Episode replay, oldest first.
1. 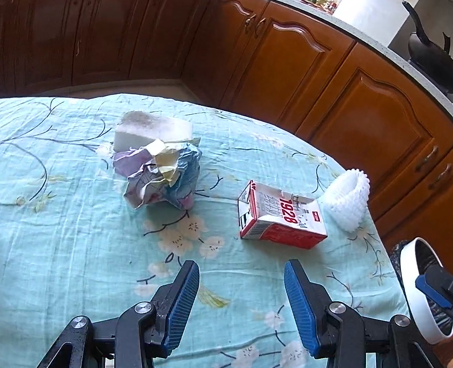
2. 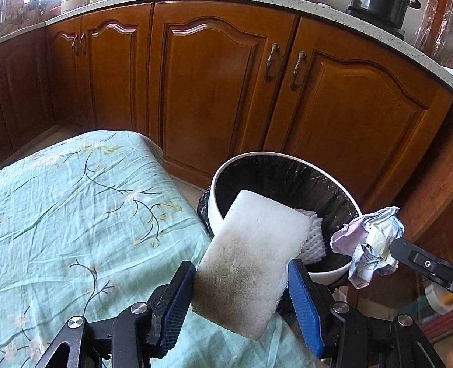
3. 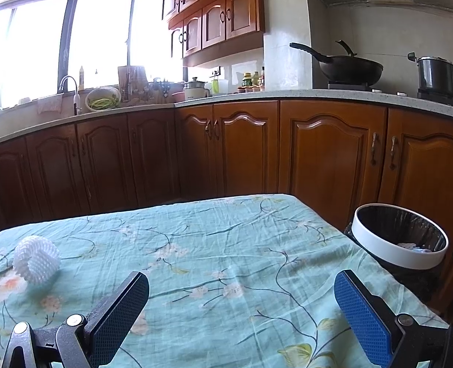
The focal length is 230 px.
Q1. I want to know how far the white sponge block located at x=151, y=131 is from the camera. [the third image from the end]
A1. 21.3 cm

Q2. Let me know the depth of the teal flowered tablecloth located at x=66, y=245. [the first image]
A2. 13.7 cm

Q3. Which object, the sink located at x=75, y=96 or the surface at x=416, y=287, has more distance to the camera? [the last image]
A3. the sink located at x=75, y=96

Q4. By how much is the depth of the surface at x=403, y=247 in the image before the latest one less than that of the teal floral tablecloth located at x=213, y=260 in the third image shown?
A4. 17.6 cm

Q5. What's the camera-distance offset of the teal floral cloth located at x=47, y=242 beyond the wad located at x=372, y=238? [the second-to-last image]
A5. 4.0 cm

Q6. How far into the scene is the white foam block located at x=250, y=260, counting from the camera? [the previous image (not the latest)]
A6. 11.5 cm

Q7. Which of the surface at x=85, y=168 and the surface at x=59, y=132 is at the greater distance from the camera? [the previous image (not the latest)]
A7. the surface at x=59, y=132

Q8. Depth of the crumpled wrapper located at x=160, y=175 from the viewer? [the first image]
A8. 17.1 cm

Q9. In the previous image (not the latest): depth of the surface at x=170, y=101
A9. 74.5 cm

